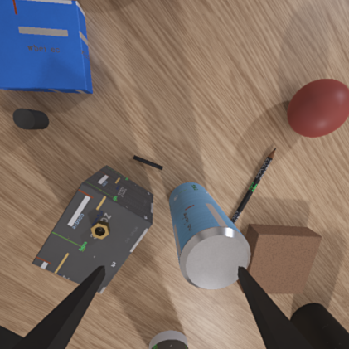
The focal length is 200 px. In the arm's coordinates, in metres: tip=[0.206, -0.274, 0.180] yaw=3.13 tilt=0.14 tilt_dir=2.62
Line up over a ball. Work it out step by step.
Ball: at (319, 108)
Going straight down, the gripper lands at: (162, 186)
Gap right in the picture ≈ 0.154 m
Gap up in the picture ≈ 0.091 m
Picture right, in the arm's axes = (cos(yaw), sin(yaw)) = (cos(3.13), sin(3.13)) = (-1.000, 0.012)
Picture up, in the arm's axes = (-sin(yaw), cos(yaw)) = (-0.012, -1.000)
Move = gap right × picture right + gap up × picture up = 0.154 × (-1.000, 0.012) + 0.091 × (-0.012, -1.000) = (-0.155, -0.089) m
Target = tip + move = (0.206, -0.274) + (-0.155, -0.089) = (0.051, -0.363) m
Length of the move = √((-0.155)² + (-0.089)²) = 0.179 m
Lined up to begin with (within 0.02 m)? 0.179 ≥ 0.02, so no
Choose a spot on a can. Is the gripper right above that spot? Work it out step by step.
Can: at (206, 239)
Going straight down, the gripper lands at: (162, 186)
Gap right in the picture ≈ 0.026 m
Gap up in the picture ≈ -0.001 m
Picture right, in the arm's axes = (cos(yaw), sin(yaw)) = (cos(3.13), sin(3.13)) = (-1.000, 0.012)
Picture up, in the arm's axes = (-sin(yaw), cos(yaw)) = (-0.012, -1.000)
Move = gap right × picture right + gap up × picture up = 0.026 × (-1.000, 0.012) + (-0.001) × (-0.012, -1.000) = (-0.026, 0.001) m
Target = tip + move = (0.206, -0.274) + (-0.026, 0.001) = (0.180, -0.273) m
Length of the move = √((-0.026)² + 0.001²) = 0.026 m
Lined up (within 0.02 m)? 0.026 ≥ 0.02, so no
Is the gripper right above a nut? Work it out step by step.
Nut: at (100, 234)
Going straight down, the gripper lands at: (162, 186)
Gap right in the picture ≈ -0.055 m
Gap up in the picture ≈ -0.016 m
Picture right, in the arm's axes = (cos(yaw), sin(yaw)) = (cos(3.13), sin(3.13)) = (-1.000, 0.012)
Picture up, in the arm's axes = (-sin(yaw), cos(yaw)) = (-0.012, -1.000)
Move = gap right × picture right + gap up × picture up = -0.055 × (-1.000, 0.012) + (-0.016) × (-0.012, -1.000) = (0.055, 0.015) m
Target = tip + move = (0.206, -0.274) + (0.055, 0.015) = (0.261, -0.259) m
Length of the move = √(0.055² + 0.015²) = 0.057 m
Lined up (within 0.02 m)? 0.057 ≥ 0.02, so no
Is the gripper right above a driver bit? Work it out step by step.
Driver bit: at (148, 163)
Going straight down, the gripper lands at: (162, 186)
Gap right in the picture ≈ -0.016 m
Gap up in the picture ≈ 0.031 m
Picture right, in the arm's axes = (cos(yaw), sin(yaw)) = (cos(3.13), sin(3.13)) = (-1.000, 0.012)
Picture up, in the arm's axes = (-sin(yaw), cos(yaw)) = (-0.012, -1.000)
Move = gap right × picture right + gap up × picture up = -0.016 × (-1.000, 0.012) + 0.031 × (-0.012, -1.000) = (0.016, -0.031) m
Target = tip + move = (0.206, -0.274) + (0.016, -0.031) = (0.222, -0.305) m
Length of the move = √(0.016² + (-0.031)²) = 0.035 m
Lined up (within 0.02 m)? 0.035 ≥ 0.02, so no
